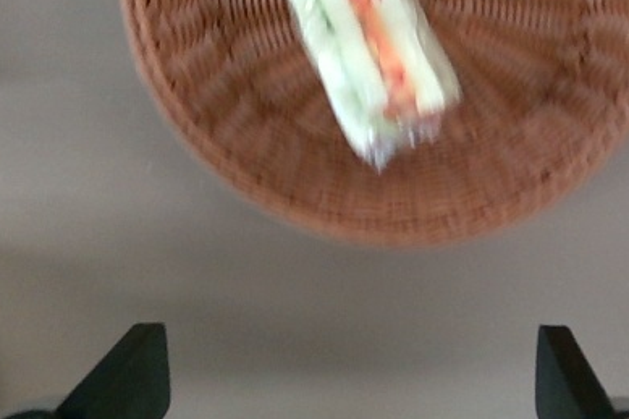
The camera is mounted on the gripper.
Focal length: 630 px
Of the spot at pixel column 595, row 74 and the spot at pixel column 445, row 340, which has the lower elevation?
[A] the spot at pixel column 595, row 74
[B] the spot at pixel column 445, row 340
B
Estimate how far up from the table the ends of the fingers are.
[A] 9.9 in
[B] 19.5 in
A
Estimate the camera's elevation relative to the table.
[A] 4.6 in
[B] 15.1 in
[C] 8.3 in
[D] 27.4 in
B
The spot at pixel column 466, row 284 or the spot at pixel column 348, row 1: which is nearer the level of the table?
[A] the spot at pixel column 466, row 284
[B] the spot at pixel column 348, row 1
A
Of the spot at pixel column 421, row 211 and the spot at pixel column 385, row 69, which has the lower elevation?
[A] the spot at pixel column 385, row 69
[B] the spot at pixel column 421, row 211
B
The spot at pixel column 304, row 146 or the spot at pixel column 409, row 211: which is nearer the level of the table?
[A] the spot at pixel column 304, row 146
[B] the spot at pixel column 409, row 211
A
